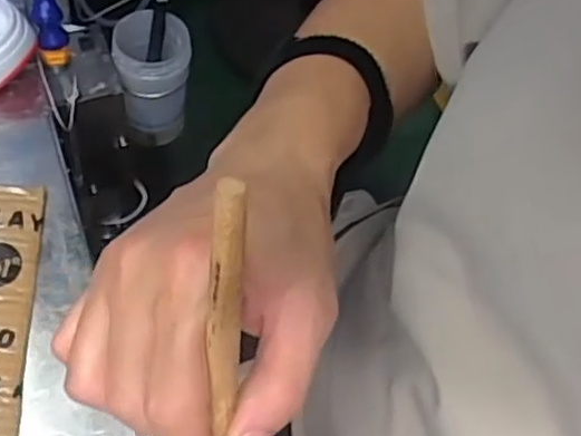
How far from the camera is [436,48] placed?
0.409 metres

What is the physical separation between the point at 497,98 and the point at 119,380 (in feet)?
0.671

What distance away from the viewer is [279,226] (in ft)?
0.847

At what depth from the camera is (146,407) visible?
0.761 feet

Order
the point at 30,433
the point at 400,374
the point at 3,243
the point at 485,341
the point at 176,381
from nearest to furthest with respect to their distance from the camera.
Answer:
the point at 176,381 < the point at 485,341 < the point at 400,374 < the point at 30,433 < the point at 3,243

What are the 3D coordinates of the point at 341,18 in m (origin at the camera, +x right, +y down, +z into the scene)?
(0.029, -0.113, 0.404)

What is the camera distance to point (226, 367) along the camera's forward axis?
231 millimetres

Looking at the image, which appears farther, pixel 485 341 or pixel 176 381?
pixel 485 341

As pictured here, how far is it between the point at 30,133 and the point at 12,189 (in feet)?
0.190

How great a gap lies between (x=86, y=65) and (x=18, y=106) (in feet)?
0.426

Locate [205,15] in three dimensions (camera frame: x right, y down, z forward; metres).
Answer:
(-0.194, -0.466, 1.617)

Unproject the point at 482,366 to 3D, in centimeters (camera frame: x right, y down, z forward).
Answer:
(8.5, 6.6, 33.4)

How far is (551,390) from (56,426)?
278mm

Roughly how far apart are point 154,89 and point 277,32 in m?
1.110

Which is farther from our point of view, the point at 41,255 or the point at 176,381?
the point at 41,255

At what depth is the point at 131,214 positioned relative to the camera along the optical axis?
1.090 metres

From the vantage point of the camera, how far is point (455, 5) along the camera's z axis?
14.88 inches

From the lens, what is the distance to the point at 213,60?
1684mm

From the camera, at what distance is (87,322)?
25.7 centimetres

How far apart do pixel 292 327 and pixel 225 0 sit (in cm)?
147.7

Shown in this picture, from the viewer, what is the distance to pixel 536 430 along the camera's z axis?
318 mm

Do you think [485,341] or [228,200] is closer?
[228,200]

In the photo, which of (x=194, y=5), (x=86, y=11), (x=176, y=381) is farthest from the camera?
(x=194, y=5)
